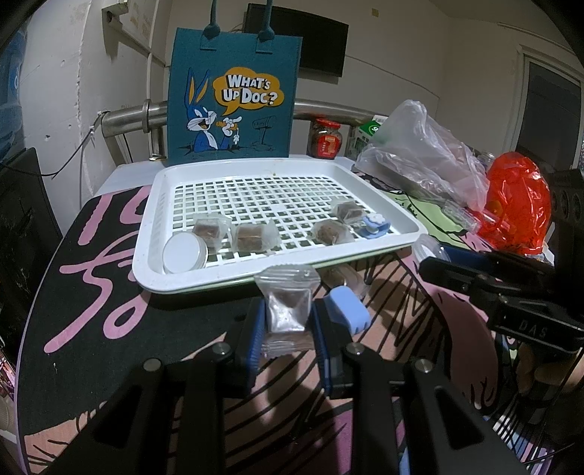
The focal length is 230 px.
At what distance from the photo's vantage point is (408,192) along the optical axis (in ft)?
1.43

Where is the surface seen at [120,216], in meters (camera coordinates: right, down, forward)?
(-0.234, -0.031, 0.250)

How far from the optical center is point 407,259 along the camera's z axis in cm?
25.7

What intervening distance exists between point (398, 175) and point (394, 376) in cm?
45.4

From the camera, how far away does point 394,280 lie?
224mm

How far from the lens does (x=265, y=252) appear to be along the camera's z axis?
21.5 cm

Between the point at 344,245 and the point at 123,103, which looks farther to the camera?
the point at 123,103

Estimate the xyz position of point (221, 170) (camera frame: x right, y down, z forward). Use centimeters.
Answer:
(-11.2, -10.7, 34.4)

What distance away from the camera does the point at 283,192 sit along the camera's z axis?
0.33m

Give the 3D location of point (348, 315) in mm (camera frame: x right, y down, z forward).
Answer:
(40, 54, 152)

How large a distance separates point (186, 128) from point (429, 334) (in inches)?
19.20

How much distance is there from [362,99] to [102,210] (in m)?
1.99

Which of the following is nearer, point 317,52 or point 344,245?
point 344,245

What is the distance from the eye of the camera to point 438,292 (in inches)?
8.46

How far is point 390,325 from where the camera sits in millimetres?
176

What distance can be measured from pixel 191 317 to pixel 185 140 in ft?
1.19

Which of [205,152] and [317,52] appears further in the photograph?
[317,52]

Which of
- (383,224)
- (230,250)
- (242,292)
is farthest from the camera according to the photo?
(383,224)

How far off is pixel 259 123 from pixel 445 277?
0.43m

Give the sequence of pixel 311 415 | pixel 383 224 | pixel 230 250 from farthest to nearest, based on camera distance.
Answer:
pixel 383 224, pixel 230 250, pixel 311 415

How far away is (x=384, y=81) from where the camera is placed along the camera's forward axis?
5.171 feet

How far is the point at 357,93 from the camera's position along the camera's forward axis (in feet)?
5.21

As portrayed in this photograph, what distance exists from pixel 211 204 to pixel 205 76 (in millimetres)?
276
